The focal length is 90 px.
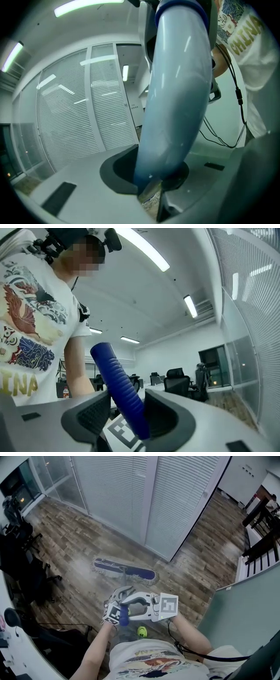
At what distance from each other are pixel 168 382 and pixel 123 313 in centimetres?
292.0

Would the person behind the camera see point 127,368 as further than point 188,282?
Yes

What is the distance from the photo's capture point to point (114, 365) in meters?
0.10

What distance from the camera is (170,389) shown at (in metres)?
1.48

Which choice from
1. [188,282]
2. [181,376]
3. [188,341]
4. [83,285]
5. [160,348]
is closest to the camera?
[181,376]

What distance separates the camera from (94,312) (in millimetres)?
3020

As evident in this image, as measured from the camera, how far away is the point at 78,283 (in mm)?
1913

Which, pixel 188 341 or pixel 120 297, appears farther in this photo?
pixel 188 341

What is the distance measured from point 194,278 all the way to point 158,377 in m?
3.51

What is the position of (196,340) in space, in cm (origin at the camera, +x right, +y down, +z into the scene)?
(257.5, -3.3, 364.2)

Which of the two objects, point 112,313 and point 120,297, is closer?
point 120,297

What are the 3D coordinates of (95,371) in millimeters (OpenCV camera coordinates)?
(-2270, 1605, 3831)

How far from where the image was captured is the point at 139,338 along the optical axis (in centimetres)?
529.2

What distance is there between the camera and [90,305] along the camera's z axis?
269.3cm

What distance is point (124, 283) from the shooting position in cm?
235.2

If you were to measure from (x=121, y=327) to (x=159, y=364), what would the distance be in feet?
9.05

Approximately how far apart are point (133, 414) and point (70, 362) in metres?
0.41

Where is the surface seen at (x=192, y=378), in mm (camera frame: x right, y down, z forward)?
(2382, 1631, 3323)

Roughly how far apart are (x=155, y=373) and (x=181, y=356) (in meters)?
1.63

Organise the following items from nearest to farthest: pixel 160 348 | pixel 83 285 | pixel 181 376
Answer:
pixel 181 376 → pixel 83 285 → pixel 160 348

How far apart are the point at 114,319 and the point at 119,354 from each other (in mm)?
2275

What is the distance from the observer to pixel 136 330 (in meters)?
4.54

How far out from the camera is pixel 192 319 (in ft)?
12.24
